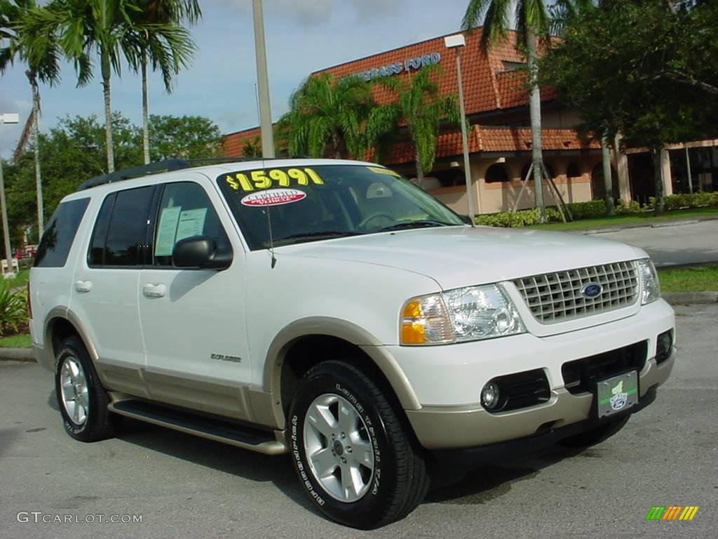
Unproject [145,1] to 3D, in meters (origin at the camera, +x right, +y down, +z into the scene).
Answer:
(-5.02, -6.30, 20.11)

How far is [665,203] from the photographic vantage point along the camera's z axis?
37531 mm

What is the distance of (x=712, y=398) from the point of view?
6426 millimetres

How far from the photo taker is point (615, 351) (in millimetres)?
4406

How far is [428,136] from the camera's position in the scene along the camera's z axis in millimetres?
35688

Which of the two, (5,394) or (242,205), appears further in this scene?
(5,394)

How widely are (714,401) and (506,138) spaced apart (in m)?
32.3

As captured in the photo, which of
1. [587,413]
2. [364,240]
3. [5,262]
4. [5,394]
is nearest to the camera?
[587,413]

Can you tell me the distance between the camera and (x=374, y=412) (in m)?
4.15

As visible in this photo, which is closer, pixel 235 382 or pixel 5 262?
pixel 235 382

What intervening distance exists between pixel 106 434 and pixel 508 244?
12.5 feet

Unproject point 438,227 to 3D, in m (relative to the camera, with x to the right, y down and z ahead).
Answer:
(0.51, -0.27, 5.52)

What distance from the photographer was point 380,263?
4.27 meters

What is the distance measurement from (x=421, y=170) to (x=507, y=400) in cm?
3272

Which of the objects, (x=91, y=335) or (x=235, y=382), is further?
(x=91, y=335)

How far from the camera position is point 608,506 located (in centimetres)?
439

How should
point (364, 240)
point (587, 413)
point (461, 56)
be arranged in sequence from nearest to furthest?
point (587, 413) → point (364, 240) → point (461, 56)

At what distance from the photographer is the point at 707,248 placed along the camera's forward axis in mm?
17844

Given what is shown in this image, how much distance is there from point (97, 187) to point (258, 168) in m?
1.91

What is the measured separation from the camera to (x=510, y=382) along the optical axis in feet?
13.1

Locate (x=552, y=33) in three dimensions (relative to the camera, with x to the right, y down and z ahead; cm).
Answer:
(762, -931, 3375)

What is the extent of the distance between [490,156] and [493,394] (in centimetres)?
3396

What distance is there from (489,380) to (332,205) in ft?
6.32
